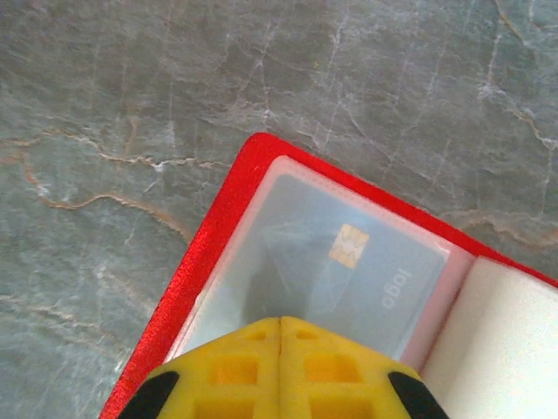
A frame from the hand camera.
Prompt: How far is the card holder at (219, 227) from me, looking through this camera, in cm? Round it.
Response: Relative to the camera, the card holder at (219, 227) sits at a depth of 10 centimeters.

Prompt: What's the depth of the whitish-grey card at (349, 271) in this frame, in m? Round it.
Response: The range from the camera to the whitish-grey card at (349, 271) is 0.10 meters.

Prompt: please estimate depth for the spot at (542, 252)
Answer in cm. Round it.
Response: In camera coordinates, the spot at (542, 252) has a depth of 10 centimeters.

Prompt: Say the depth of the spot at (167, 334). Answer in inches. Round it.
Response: The spot at (167, 334) is at a depth of 4 inches.

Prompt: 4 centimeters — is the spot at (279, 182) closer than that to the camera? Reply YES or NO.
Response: NO.

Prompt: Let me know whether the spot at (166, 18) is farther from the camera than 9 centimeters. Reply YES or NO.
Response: YES.

